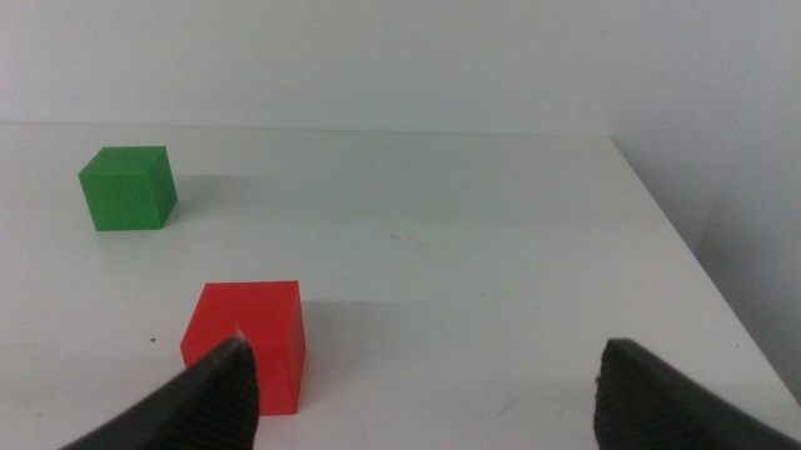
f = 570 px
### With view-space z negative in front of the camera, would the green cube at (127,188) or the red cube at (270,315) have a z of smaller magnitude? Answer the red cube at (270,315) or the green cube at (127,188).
the red cube

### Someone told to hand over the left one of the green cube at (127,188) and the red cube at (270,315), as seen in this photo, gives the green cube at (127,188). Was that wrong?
no

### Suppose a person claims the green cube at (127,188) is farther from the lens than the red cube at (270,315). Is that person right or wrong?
right

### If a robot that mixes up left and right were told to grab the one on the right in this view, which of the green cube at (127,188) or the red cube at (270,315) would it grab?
the green cube

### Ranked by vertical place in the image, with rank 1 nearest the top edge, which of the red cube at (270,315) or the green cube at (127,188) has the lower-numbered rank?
the green cube

